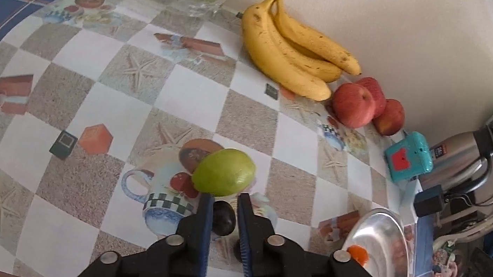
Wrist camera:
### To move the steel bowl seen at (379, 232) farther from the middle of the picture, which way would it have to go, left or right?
Right

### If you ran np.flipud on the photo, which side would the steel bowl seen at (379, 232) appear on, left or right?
Right

